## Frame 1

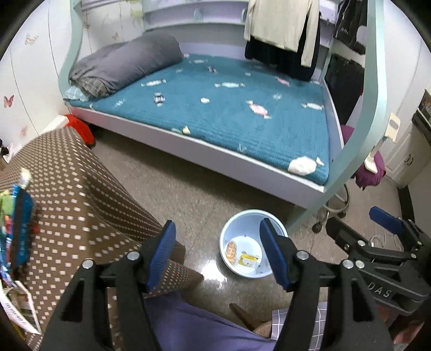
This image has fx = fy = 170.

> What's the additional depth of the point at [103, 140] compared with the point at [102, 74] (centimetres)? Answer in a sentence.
Depth difference is 49 cm.
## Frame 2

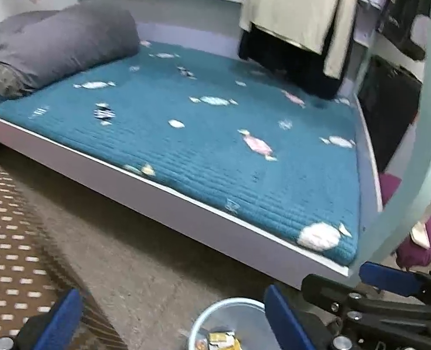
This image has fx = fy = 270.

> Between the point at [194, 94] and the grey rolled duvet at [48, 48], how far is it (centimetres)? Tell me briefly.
About 67 cm.
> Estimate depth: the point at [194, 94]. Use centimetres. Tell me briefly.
Roughly 104 cm.
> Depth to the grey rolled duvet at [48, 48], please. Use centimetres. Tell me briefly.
Roughly 90 cm from the viewpoint.
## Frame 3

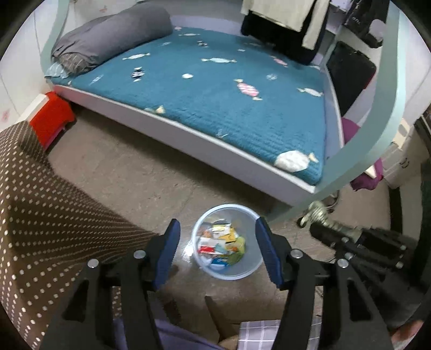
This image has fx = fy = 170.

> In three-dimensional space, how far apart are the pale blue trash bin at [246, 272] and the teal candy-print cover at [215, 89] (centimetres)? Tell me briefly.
roughly 64 cm
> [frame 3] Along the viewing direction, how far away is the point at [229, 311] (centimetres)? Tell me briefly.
Looks like 58 cm.
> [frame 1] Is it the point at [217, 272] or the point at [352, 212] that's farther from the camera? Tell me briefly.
Probably the point at [352, 212].
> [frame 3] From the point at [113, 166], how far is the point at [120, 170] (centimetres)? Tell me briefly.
About 6 cm apart.
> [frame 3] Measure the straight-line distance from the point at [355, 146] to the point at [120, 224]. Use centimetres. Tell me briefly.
Close to 59 cm.
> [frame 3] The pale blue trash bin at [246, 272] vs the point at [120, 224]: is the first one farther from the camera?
yes
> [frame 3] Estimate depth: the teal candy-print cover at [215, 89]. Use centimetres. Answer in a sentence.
The depth is 55 cm.
